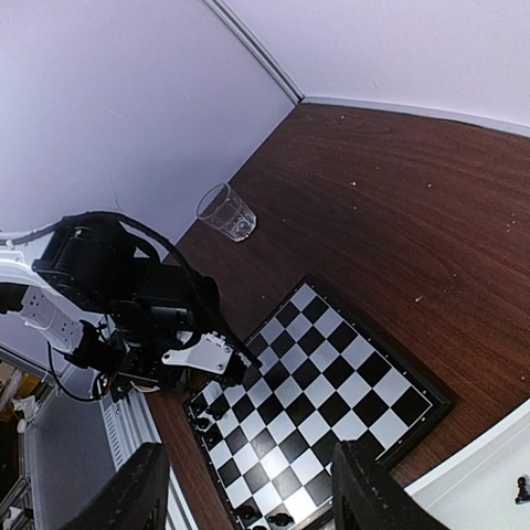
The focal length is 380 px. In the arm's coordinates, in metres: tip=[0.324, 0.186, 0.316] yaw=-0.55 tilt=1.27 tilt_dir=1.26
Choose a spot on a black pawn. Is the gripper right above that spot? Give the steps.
Black pawn: at (523, 497)
Where the gripper would land: (445, 499)
Offset right in the picture: about 0.069 m
Offset up in the picture: about -0.021 m
Picture right, in the arm's axes = (cos(yaw), sin(yaw)) = (cos(-0.55), sin(-0.55)) = (0.853, -0.523)
Picture up, in the arm's axes = (-sin(yaw), cos(yaw)) = (0.523, 0.853)
Move = offset right * picture right + offset up * picture up = 0.069 * (0.853, -0.523) + (-0.021) * (0.523, 0.853) = (0.048, -0.054) m
New position = tip + move = (0.324, 0.186) + (0.048, -0.054) = (0.372, 0.132) m
Distance to move = sqrt(0.048^2 + (-0.054)^2) = 0.072 m
Lined up (within 0.02 m)? 0.072 >= 0.02, so no
